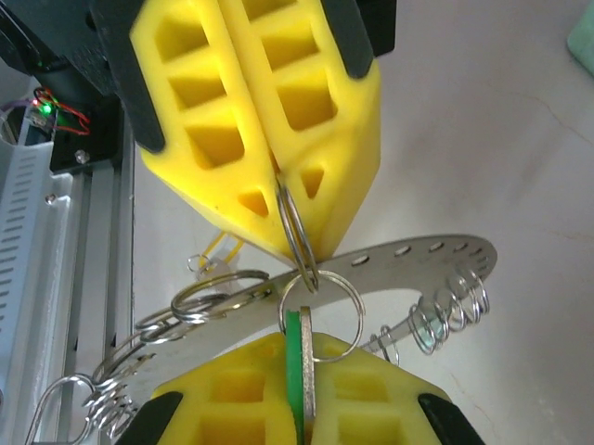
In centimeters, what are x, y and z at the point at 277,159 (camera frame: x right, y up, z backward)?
(-0.4, 1.2, -7.0)

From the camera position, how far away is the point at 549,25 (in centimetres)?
41.9

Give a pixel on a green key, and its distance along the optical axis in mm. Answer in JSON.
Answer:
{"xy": [294, 371], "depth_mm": 63}

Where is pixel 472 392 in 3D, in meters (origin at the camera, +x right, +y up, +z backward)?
(0.115, -0.111, -0.235)

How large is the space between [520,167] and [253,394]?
1.102 feet

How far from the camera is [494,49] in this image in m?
0.41

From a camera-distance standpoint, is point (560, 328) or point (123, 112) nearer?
point (560, 328)

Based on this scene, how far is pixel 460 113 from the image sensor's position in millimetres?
360

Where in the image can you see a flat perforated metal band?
(418, 260)

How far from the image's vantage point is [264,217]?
0.07 metres

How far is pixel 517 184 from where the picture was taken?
312 millimetres

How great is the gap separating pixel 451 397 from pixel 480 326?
54 mm

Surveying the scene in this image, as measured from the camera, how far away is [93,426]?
0.24 m

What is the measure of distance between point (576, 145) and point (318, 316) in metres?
0.28

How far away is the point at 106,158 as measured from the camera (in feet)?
1.17

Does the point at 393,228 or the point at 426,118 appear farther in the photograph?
the point at 426,118

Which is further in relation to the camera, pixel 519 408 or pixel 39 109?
pixel 39 109

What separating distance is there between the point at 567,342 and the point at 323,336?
0.799 ft

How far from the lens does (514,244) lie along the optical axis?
0.934ft
